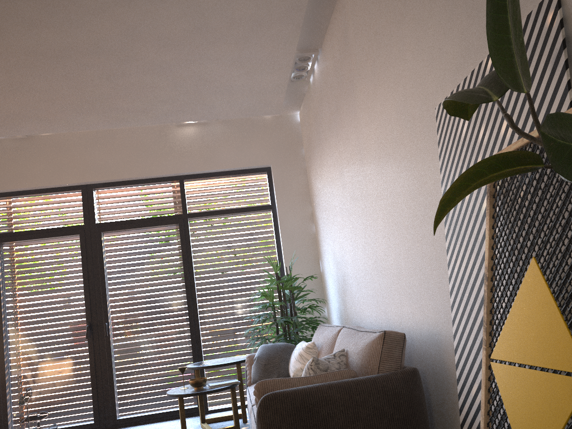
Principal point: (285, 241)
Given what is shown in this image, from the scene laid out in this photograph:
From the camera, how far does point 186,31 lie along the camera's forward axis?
4.00m

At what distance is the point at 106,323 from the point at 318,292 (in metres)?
2.54

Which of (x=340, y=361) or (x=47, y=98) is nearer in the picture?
(x=340, y=361)

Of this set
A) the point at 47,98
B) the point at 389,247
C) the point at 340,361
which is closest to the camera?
the point at 340,361

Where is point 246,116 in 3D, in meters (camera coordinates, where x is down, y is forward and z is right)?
(-1.50, 5.92, -0.47)

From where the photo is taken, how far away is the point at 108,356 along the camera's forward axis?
5794mm

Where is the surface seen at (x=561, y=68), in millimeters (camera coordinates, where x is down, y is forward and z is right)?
(-546, 1565, 870)

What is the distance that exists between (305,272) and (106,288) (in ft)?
7.87

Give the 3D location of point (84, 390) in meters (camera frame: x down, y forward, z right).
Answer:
(1.74, 5.78, -2.35)

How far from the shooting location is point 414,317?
3.17m

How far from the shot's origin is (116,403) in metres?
5.76

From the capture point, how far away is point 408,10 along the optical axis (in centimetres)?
273

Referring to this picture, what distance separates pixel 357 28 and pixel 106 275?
13.4ft

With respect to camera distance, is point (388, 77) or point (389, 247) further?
point (389, 247)

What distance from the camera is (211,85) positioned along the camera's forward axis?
5012 mm

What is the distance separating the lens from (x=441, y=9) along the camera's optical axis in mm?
2356

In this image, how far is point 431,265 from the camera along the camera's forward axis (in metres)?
2.81

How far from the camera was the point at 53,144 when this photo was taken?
598 cm

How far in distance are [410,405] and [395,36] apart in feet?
6.97

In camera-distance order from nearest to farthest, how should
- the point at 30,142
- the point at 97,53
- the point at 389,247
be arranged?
the point at 389,247, the point at 97,53, the point at 30,142

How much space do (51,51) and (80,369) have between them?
3.57 metres

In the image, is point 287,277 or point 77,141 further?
point 77,141

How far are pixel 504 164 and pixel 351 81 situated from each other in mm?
3310
